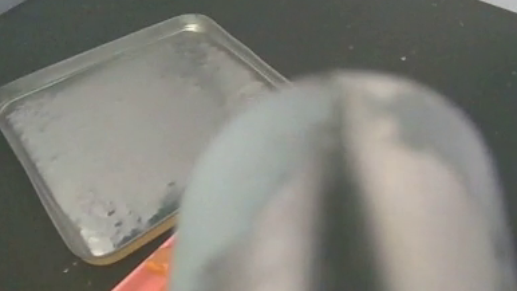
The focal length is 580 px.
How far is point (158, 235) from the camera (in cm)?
35.0
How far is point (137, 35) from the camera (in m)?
0.47
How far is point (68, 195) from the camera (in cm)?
37.2
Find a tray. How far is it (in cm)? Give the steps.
Pixel: (109, 120)
Endpoints: (35, 187), (259, 59)
Size in the image = sqrt((259 - 35)**2 + (187 - 59)**2) = 258 px
True size ~ 18.5 cm
Distance = focal length * true size / size in the image = 580 * 18.5 / 258 = 41.6 cm
